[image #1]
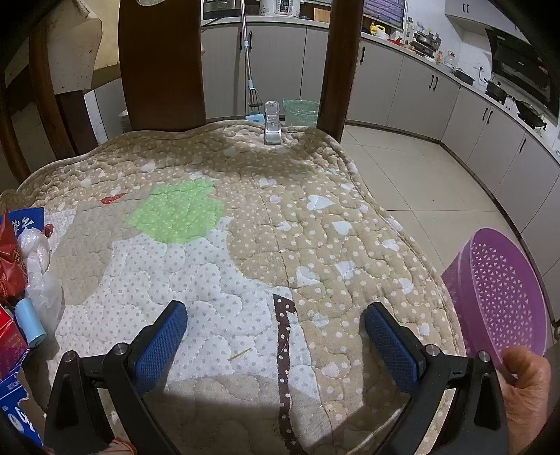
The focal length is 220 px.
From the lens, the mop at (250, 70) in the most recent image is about 0.972 m away.
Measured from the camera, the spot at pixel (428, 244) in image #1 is 0.793 m away.
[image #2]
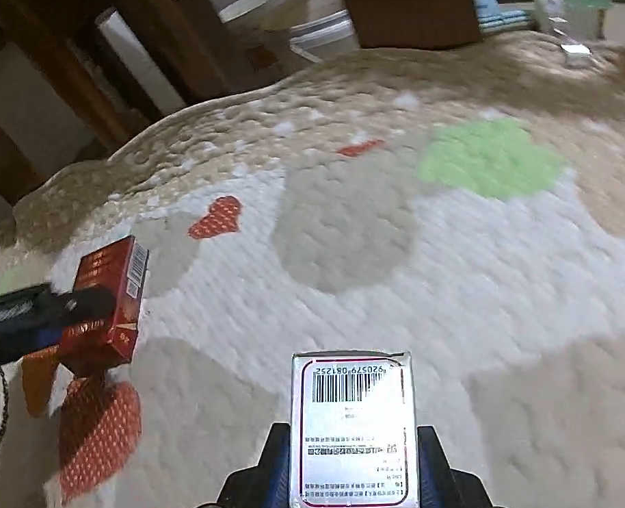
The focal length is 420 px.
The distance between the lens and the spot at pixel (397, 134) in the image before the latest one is 1.564 m.
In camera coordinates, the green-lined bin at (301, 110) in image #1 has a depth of 1.086 m.
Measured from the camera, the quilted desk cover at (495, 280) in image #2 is 0.184 m away.
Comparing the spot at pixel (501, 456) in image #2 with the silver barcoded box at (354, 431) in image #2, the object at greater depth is the spot at pixel (501, 456) in image #2.
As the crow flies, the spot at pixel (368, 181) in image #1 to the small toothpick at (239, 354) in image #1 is 1.110 m.
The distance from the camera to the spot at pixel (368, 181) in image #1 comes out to 1.020 m.
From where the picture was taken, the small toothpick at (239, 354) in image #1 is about 0.103 m away.
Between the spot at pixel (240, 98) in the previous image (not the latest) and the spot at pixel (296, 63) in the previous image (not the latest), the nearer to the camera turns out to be the spot at pixel (296, 63) in the previous image (not the latest).
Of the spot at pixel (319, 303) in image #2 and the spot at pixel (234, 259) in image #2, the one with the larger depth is the spot at pixel (234, 259) in image #2.
